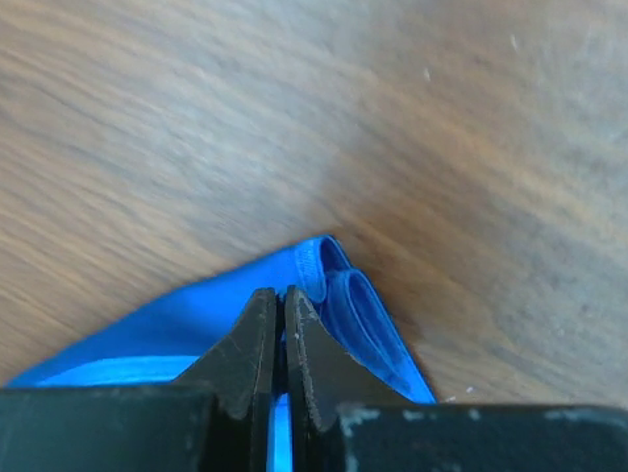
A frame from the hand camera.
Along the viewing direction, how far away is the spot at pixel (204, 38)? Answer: The camera is 0.161 m from the spot at pixel (204, 38).
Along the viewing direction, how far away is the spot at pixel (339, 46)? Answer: The camera is 0.152 m from the spot at pixel (339, 46).
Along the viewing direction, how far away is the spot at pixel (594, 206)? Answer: The camera is 0.148 m from the spot at pixel (594, 206).
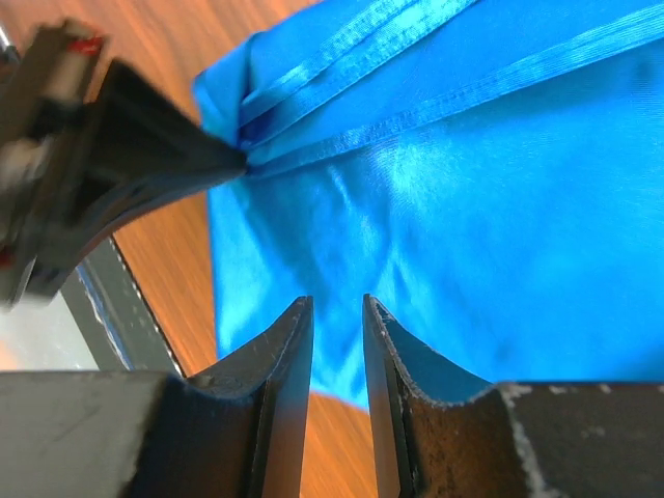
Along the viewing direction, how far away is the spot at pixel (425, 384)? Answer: The camera is 0.072 m from the spot at pixel (425, 384).
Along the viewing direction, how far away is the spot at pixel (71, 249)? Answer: The camera is 0.146 m from the spot at pixel (71, 249).
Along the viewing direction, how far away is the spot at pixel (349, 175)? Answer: The camera is 0.204 m from the spot at pixel (349, 175).
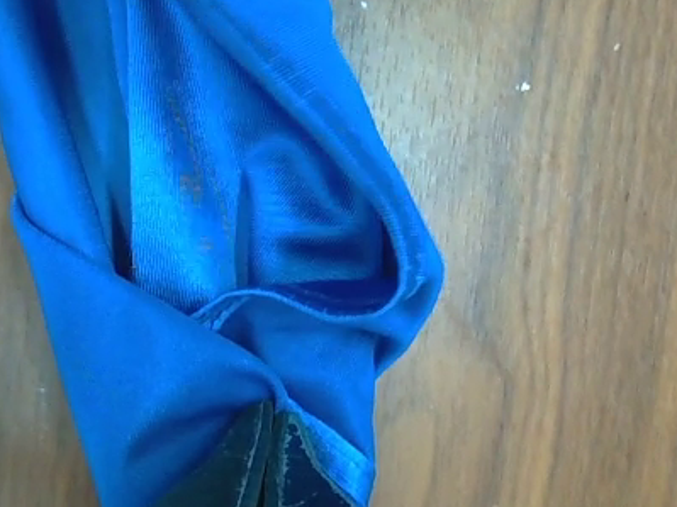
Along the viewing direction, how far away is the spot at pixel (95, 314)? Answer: The camera is 0.136 m from the spot at pixel (95, 314).
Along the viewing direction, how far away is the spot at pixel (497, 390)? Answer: The camera is 0.171 m from the spot at pixel (497, 390).
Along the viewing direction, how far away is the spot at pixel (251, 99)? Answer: The camera is 0.152 m from the spot at pixel (251, 99).
